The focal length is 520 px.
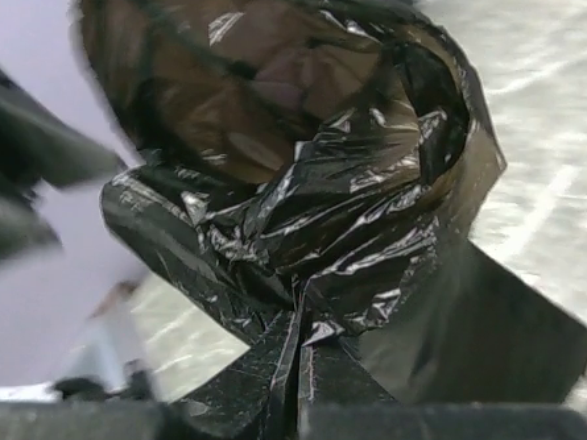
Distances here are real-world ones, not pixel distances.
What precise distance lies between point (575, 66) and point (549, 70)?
0.086 ft

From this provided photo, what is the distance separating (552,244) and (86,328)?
78.5 centimetres

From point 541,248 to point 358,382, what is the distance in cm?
43.7

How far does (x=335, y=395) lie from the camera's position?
79 mm

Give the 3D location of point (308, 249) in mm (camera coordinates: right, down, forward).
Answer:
(4, 7, 126)

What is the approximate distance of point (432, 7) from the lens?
2.312 feet

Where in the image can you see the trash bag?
[289, 157]

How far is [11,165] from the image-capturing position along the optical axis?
0.30 m

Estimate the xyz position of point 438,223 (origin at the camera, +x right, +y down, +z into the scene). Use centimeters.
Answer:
(3.5, 0.1, 12.5)

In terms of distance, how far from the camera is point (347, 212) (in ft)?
0.41

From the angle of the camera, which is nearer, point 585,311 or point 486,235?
point 585,311

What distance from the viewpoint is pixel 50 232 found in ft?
0.78

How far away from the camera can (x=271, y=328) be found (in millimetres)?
116

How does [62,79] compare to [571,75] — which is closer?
[571,75]

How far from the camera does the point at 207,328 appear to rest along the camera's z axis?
725 millimetres

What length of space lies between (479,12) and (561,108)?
0.655ft

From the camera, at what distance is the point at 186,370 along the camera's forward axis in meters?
0.71

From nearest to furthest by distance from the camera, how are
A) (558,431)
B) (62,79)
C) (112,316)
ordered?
(558,431), (62,79), (112,316)
